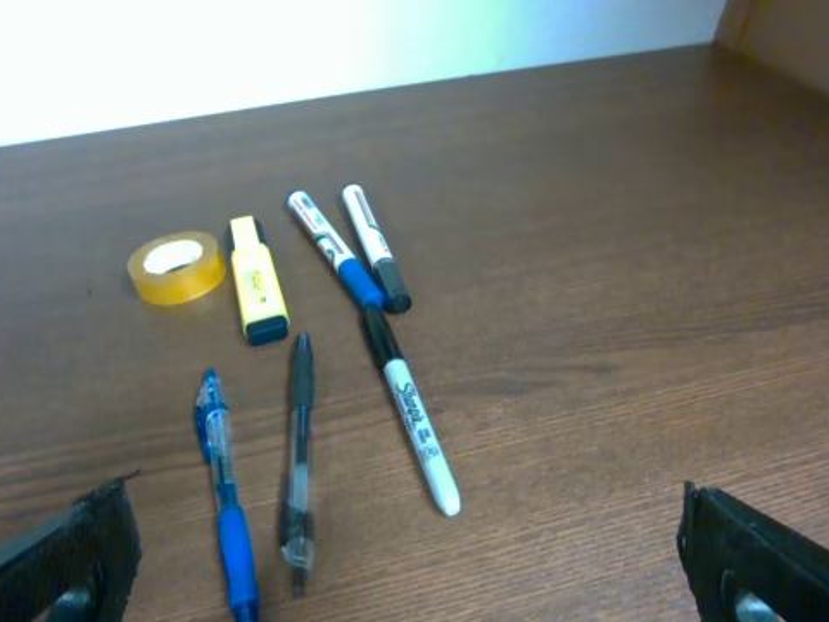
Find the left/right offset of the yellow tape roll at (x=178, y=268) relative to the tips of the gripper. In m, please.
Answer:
Maybe 0.154 metres left.
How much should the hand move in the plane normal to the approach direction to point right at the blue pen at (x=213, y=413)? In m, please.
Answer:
The in-plane displacement from the gripper axis to the blue pen at (x=213, y=413) amounts to 0.100 metres left and 0.091 metres down.
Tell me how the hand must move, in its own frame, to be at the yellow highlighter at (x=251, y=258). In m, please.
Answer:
It's 0.105 metres left, 0.048 metres down and 0.268 metres forward in the gripper's frame.
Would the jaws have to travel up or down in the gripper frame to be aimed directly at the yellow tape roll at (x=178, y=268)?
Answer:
To aim directly at the yellow tape roll at (x=178, y=268), the end effector must shift, in its own frame, down.
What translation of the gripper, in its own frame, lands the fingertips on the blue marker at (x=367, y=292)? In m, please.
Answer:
The hand-frame displacement from the fingertips to the blue marker at (x=367, y=292) is 0.029 metres left, 0.059 metres down and 0.235 metres forward.
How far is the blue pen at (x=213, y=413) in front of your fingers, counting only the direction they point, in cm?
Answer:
Around 15.8 centimetres to go.
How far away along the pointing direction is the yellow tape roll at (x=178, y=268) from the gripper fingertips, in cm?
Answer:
Roughly 26.7 centimetres ahead of the tips.
